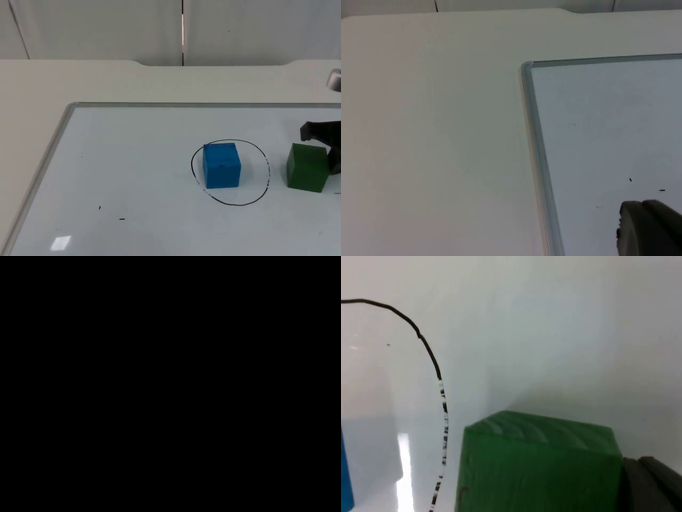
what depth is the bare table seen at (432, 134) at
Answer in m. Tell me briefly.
Looks like 0.488 meters.

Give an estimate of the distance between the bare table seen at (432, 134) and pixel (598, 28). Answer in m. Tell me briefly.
Roughly 0.427 meters in a straight line.

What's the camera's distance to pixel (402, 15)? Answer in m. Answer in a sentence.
The camera is 0.703 meters from pixel (402, 15).

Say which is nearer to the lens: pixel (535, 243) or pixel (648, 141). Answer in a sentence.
The nearer one is pixel (535, 243).

